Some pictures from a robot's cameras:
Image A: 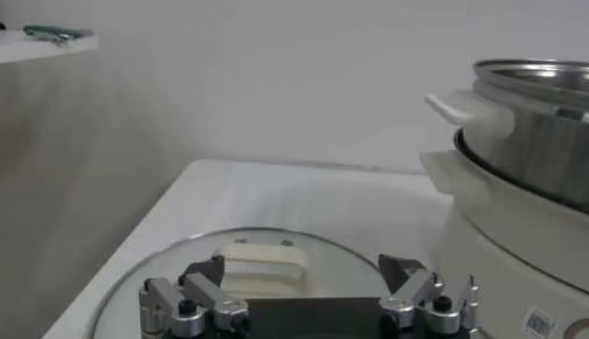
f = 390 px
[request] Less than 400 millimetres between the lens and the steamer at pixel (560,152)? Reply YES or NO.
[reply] YES
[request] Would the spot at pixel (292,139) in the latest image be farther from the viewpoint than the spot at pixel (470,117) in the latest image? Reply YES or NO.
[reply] YES
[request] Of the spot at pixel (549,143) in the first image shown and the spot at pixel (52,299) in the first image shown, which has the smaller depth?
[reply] The spot at pixel (549,143) in the first image shown
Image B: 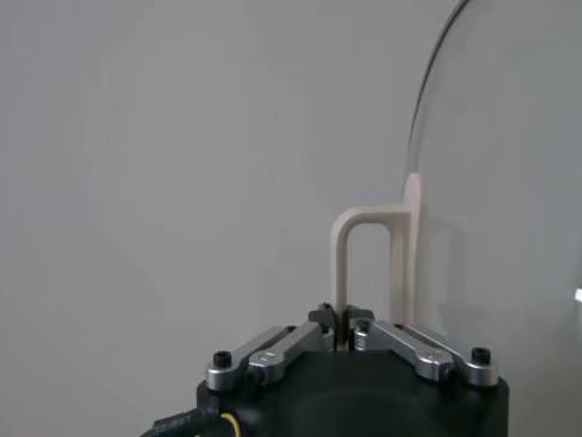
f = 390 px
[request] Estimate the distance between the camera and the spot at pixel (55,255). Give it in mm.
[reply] About 640 millimetres
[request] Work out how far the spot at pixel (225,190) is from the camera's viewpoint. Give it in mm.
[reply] About 561 millimetres
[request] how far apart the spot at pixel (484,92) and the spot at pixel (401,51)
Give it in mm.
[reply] About 116 millimetres
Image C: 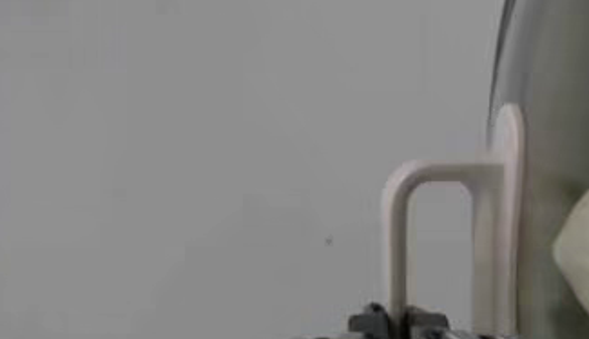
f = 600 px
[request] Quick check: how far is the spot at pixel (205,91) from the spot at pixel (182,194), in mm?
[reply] About 92 millimetres
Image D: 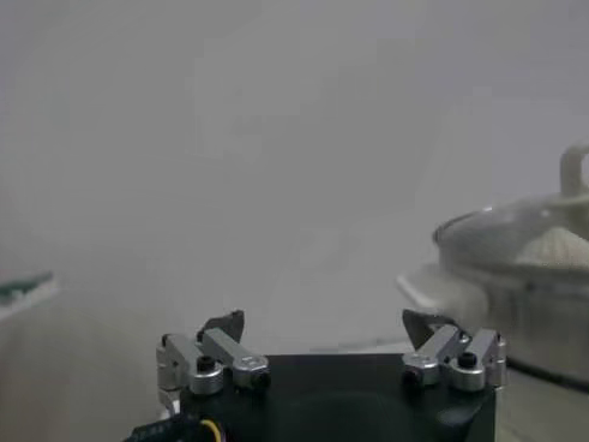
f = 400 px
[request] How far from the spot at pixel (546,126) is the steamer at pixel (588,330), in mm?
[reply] About 500 millimetres
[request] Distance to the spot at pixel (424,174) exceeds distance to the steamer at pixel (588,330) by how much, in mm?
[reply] About 407 millimetres
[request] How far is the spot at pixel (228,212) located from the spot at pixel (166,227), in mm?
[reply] About 104 millimetres
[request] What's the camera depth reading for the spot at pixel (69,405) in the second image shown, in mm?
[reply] About 707 millimetres
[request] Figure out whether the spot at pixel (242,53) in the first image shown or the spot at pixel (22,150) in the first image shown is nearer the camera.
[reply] The spot at pixel (242,53) in the first image shown
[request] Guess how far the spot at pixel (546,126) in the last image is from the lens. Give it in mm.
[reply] About 596 millimetres
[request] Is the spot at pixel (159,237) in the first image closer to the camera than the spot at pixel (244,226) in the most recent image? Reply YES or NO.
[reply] YES
